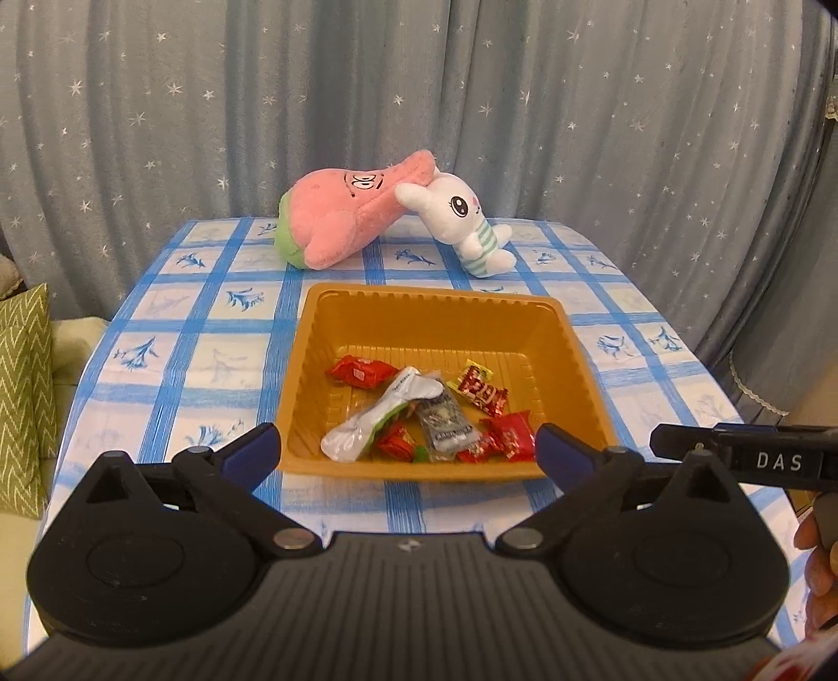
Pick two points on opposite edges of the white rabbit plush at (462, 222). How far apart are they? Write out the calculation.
True span ≈ 16.0 cm
Endpoints: (426, 186), (510, 270)
Span in pixels = sqrt((510 - 426)^2 + (270 - 186)^2) = 119 px
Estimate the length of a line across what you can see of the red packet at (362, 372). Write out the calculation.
True span ≈ 5.5 cm
Endpoints: (332, 367), (389, 378)
Span in pixels = sqrt((389 - 332)^2 + (378 - 367)^2) = 58 px
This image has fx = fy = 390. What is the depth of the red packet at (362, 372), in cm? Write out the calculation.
Depth = focal length * true span / span in pixels = 390 * 5.5 / 58 = 37.0 cm
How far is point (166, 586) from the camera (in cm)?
4.1
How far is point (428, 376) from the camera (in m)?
0.346
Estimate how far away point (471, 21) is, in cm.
51.2
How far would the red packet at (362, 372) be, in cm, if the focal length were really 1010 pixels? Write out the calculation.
Depth = focal length * true span / span in pixels = 1010 * 5.5 / 58 = 95.8 cm
